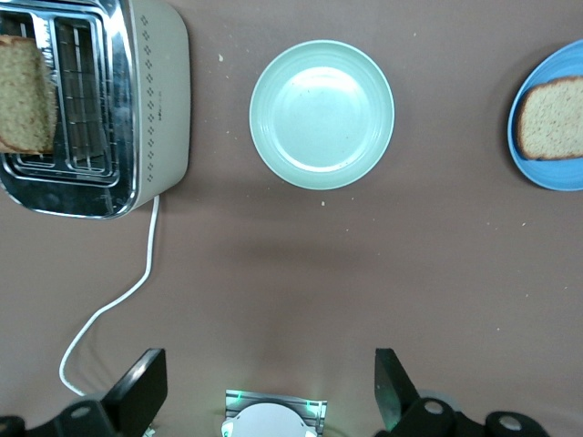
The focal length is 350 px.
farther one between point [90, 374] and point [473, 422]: point [90, 374]
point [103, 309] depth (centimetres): 63
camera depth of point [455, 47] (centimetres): 47
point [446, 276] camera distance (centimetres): 58
